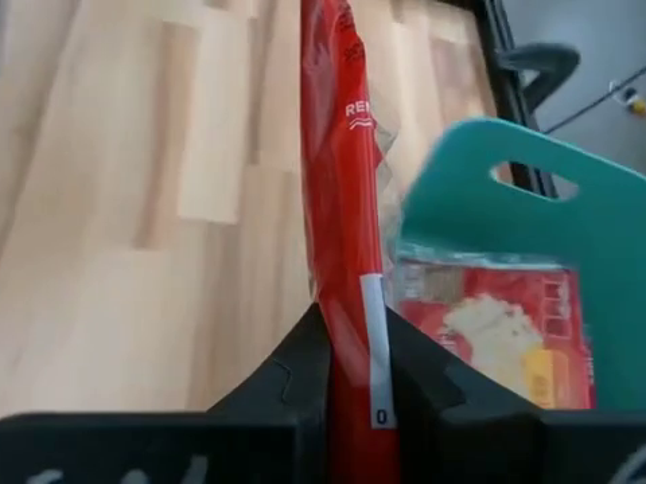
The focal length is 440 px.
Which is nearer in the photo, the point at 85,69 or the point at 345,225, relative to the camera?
the point at 345,225

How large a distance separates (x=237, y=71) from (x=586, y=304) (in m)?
0.318

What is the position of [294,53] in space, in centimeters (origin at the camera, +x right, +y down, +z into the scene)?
(-2.6, -16.6, 38.3)

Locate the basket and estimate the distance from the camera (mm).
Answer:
[611,256], 293 mm

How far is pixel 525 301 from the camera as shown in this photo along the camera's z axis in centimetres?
24.8

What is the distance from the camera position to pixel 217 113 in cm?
33.1

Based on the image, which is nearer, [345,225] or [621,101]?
[345,225]

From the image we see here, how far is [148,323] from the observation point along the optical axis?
0.837 ft

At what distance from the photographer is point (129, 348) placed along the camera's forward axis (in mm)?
246

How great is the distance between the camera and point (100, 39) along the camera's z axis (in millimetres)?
322

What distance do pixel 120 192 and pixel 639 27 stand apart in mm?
2929

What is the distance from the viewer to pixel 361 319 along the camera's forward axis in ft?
0.268

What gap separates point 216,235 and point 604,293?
0.268 meters

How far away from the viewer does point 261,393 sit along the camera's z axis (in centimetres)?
6.2

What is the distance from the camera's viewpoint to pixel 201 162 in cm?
30.9

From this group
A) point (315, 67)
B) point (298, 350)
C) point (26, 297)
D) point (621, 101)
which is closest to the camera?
point (298, 350)

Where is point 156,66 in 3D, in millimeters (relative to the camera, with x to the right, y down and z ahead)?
(-128, -135, 330)

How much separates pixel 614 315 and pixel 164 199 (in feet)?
1.016
